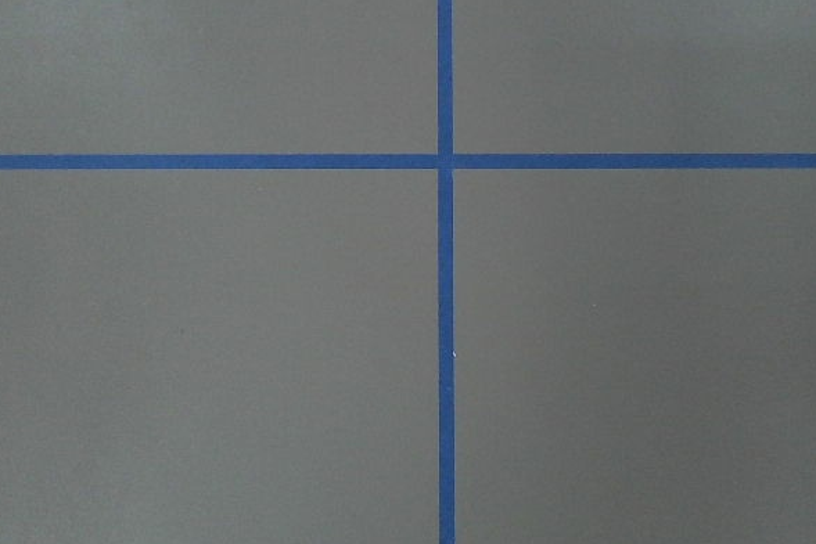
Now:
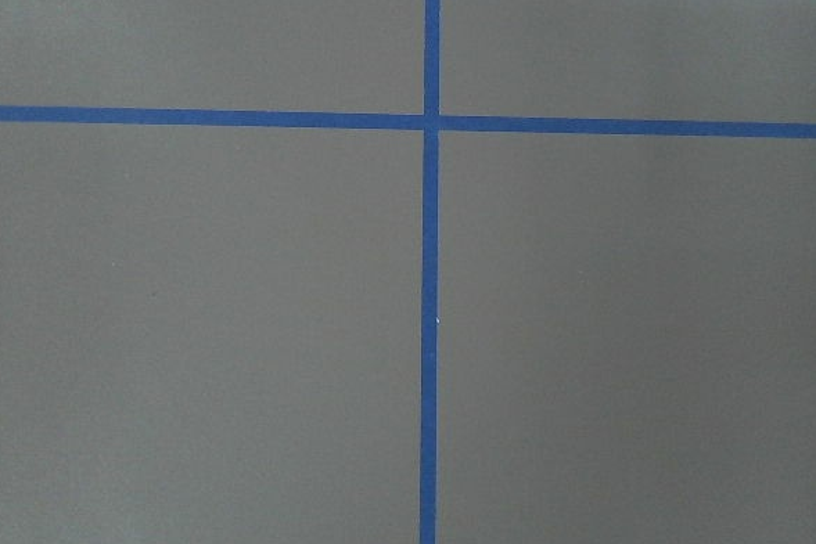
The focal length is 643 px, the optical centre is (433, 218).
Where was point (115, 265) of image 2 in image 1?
[146, 304]
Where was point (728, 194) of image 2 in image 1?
[741, 225]
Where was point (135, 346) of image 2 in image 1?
[165, 382]
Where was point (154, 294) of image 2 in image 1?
[183, 332]
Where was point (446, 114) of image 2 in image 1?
[460, 153]
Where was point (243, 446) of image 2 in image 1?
[269, 479]
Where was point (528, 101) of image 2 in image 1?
[540, 138]
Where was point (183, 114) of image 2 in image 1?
[209, 159]
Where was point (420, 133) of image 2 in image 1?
[435, 172]
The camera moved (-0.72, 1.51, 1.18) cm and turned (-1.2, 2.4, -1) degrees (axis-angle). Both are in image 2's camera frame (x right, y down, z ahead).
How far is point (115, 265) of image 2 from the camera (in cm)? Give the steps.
Same point in image 1: (146, 304)
Lens distortion: small
With the camera's turn undone = (146, 304) rotated by (1.2, -2.4, 1) degrees = (112, 287)
Disparity in y = 287 - 265 = 22 px
Pixels from centre = 287 - 218 = 69 px
Depth = (focal length * move down - pixels from centre * move ahead) / disparity = (643 * 1.51 - 69 * 1.18) / 22 = (970.93 - 81.42) / 22 = 889.51 / 22 = 40.4 cm
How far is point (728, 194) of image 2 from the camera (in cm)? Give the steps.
Same point in image 1: (741, 225)
Lens distortion: small
With the camera's turn undone = (741, 225) rotated by (1.2, -2.4, 1) degrees = (708, 217)
Disparity in y = 217 - 194 = 23 px
Pixels from centre = 217 - 218 = -1 px
Depth = (focal length * move down - pixels from centre * move ahead) / disparity = (643 * 1.51 - (-1) * 1.18) / 23 = (970.93 - (-1.18)) / 23 = 972.11 / 23 = 42.3 cm
